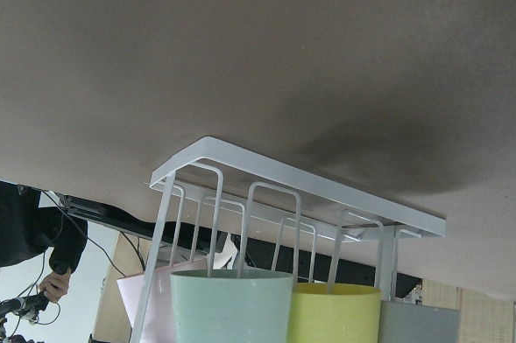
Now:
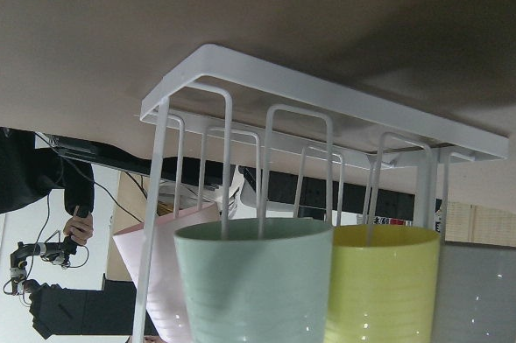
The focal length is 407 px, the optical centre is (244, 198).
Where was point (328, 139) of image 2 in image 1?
[297, 211]
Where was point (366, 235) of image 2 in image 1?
[327, 289]
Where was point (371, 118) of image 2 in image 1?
[329, 196]
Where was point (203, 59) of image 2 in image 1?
[203, 147]
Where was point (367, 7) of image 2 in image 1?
[313, 123]
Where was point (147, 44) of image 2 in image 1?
[164, 133]
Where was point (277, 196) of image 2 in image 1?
[264, 264]
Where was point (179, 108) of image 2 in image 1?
[182, 180]
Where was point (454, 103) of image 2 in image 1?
[393, 189]
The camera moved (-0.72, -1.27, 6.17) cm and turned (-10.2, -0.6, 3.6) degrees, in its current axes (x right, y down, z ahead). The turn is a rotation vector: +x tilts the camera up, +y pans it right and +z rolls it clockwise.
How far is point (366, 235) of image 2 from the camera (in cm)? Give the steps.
Match in image 1: (327, 289)
Lens distortion: small
Without the rotation = (327, 289) rotated by (10.2, 0.6, -3.6) degrees = (333, 210)
Disparity in x = 333 - 366 = -33 px
Pixels from centre = 333 - 244 = 89 px
Depth = (focal length · move right - pixels from centre · move ahead) / disparity = (407 · (-0.72) - 89 · 6.17) / (-33) = (-293.04 - 549.13) / (-33) = -842.17 / (-33) = 25.5 cm
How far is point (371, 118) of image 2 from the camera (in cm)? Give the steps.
Match in image 1: (329, 196)
Lens distortion: small
Without the rotation = (329, 196) rotated by (10.2, 0.6, -3.6) degrees = (332, 117)
Disparity in x = 332 - 371 = -39 px
Pixels from centre = 332 - 244 = 88 px
Depth = (focal length · move right - pixels from centre · move ahead) / disparity = (407 · (-0.72) - 88 · 6.17) / (-39) = (-293.04 - 542.96) / (-39) = -836 / (-39) = 21.4 cm
